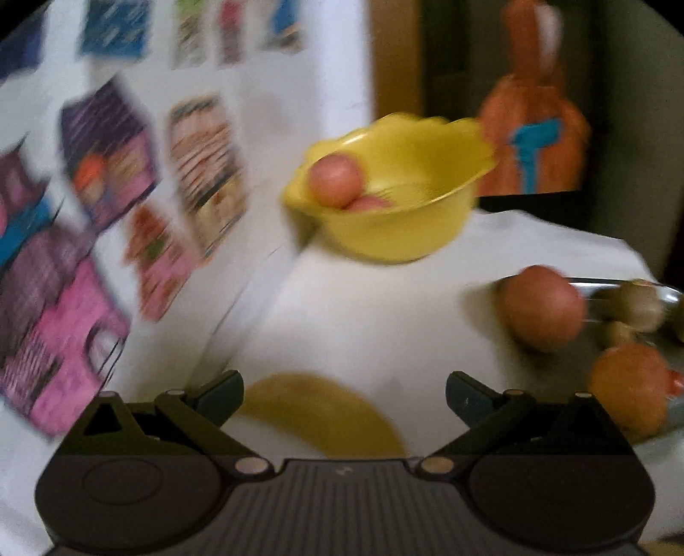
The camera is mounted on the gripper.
depth of point 474,221 relative to point 436,312, how much more
Measure in millimeters.
Answer:
It's 144mm deeper.
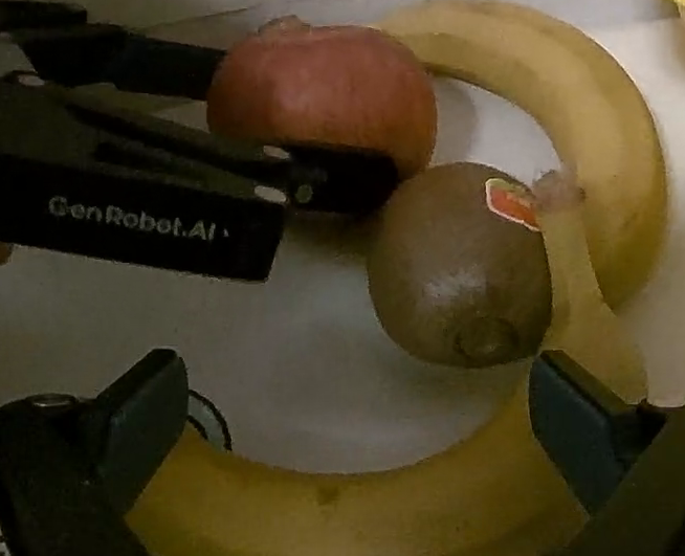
depth of point 404,163 relative to point 234,497, how much more
Measure in millimeters.
Answer:
It's 62mm deeper.
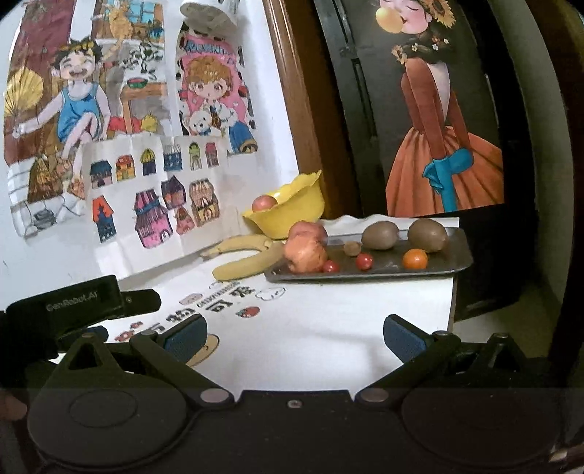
depth of point 253,36 relative to point 399,278, how much more
Measure in millimeters.
Answer:
It's 345mm deeper.
